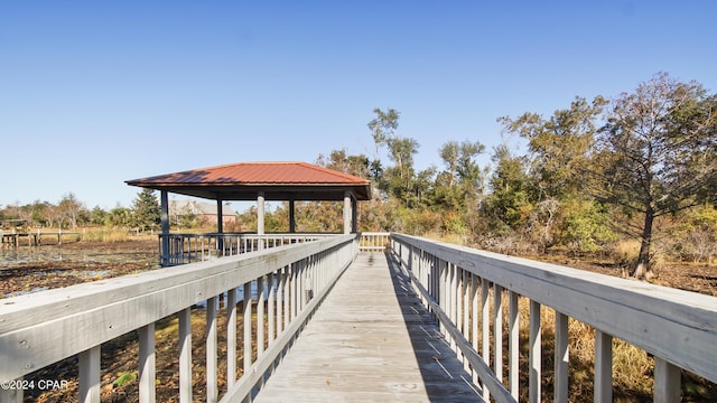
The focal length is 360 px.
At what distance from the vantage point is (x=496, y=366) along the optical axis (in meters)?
1.89

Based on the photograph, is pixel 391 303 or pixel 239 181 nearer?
pixel 391 303

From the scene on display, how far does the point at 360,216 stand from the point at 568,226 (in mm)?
13505

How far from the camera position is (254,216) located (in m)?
29.3

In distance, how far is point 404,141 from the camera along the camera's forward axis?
33812mm

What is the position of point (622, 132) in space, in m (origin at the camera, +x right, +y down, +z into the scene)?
(7.76, -2.03, 10.49)

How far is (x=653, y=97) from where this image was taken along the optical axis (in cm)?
1006

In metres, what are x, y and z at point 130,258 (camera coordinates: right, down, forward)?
(-12.34, 3.06, 19.30)

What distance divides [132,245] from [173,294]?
31.0 metres

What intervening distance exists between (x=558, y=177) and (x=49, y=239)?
44.0m

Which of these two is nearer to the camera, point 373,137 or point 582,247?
point 582,247

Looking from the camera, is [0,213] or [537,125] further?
[0,213]

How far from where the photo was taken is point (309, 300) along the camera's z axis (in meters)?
3.83

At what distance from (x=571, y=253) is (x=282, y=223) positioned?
17543 millimetres

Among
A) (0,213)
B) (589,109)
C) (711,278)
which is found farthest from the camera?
(0,213)

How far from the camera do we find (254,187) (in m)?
10.9

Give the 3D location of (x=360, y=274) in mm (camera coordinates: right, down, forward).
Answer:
(36, 1550, 7531)

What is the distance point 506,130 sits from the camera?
22.3m

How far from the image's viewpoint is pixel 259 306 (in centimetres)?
262

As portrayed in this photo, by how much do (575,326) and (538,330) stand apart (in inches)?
162

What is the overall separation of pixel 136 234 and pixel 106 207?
15.0 meters

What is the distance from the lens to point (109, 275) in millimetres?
13109

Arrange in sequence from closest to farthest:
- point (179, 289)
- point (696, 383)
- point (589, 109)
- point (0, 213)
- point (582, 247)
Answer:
point (179, 289) < point (696, 383) < point (582, 247) < point (589, 109) < point (0, 213)
